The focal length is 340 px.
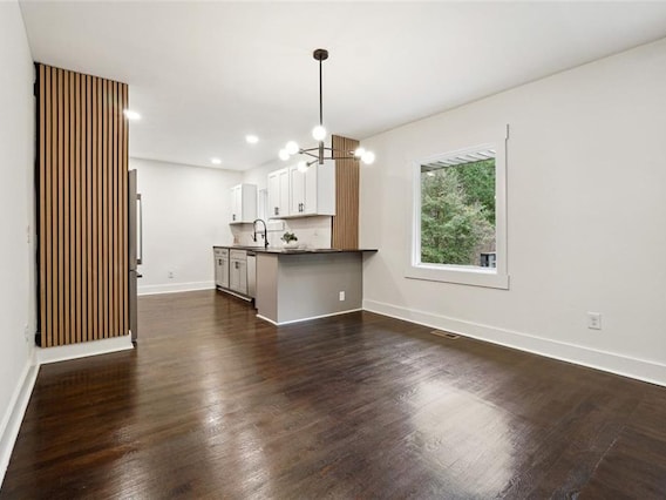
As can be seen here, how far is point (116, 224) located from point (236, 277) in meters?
3.05

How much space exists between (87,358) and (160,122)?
123 inches

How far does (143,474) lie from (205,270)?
6.19m

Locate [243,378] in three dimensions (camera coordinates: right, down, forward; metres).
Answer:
(-0.72, 1.03, 2.67)

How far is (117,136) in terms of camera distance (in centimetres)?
327

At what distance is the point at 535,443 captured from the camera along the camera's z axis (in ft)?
6.33

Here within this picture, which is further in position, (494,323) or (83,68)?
(494,323)

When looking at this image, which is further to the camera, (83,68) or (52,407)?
(83,68)

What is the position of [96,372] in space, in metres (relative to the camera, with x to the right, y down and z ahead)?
(-1.98, 1.03, 2.72)

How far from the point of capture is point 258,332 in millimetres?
3961

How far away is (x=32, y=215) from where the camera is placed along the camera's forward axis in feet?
9.10

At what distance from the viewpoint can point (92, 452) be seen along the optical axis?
1.70 meters

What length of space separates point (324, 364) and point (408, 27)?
9.19 ft

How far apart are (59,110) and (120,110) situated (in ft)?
1.68

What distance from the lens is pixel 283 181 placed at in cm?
573

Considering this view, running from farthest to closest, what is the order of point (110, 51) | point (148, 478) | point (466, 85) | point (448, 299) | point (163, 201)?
1. point (163, 201)
2. point (448, 299)
3. point (466, 85)
4. point (110, 51)
5. point (148, 478)

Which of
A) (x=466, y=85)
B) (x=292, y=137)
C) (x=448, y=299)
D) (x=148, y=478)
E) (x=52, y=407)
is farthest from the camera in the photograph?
(x=292, y=137)

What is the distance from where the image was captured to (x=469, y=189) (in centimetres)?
418

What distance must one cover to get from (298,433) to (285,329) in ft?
7.35

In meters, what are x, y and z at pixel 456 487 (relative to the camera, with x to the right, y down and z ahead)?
(0.56, 1.08, 1.56)

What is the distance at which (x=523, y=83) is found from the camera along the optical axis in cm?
348

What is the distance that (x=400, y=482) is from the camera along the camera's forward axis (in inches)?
62.0
